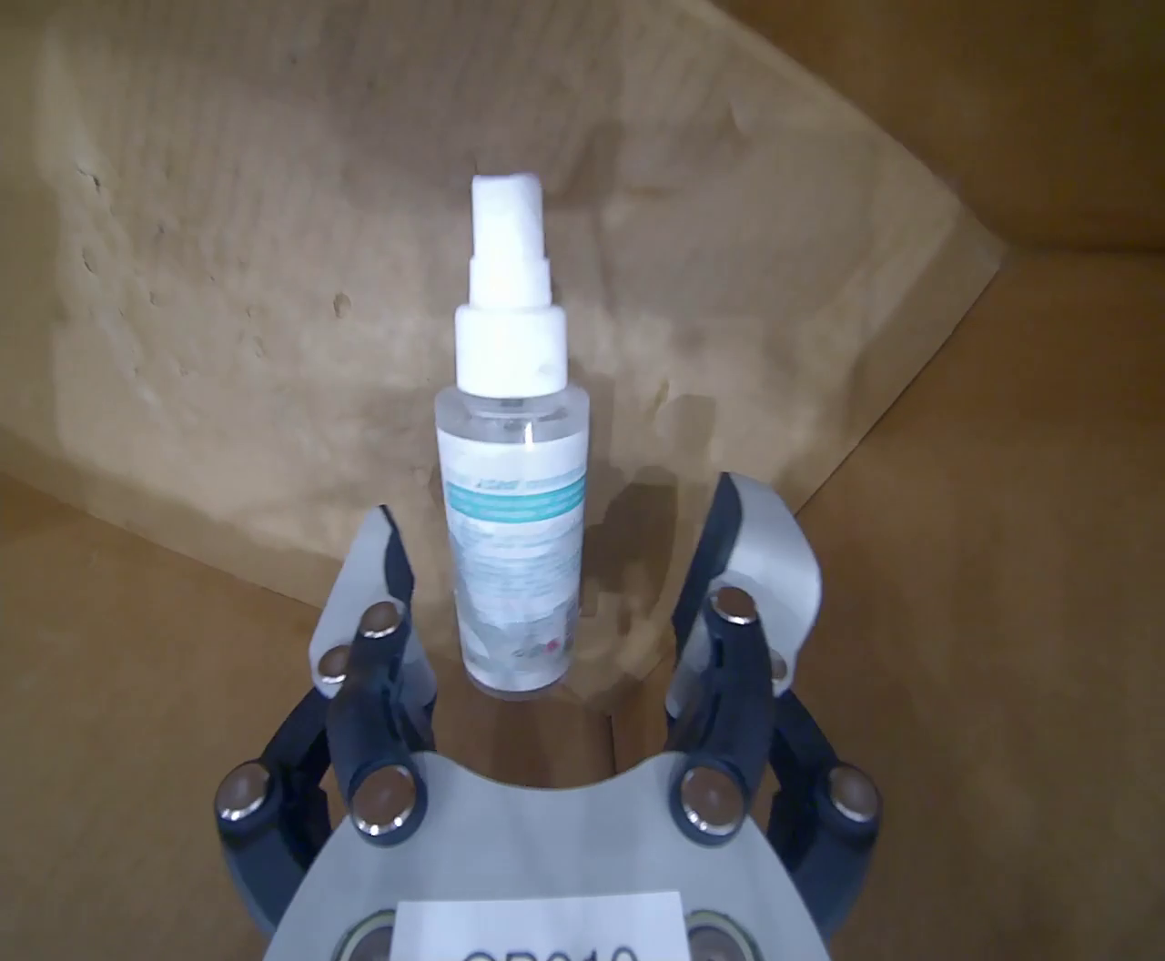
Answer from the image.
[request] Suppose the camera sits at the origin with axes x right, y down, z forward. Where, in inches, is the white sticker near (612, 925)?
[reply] (0.2, 1.9, 1.9)
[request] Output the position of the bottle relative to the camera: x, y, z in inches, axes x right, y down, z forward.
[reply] (-0.5, -0.5, 3.9)
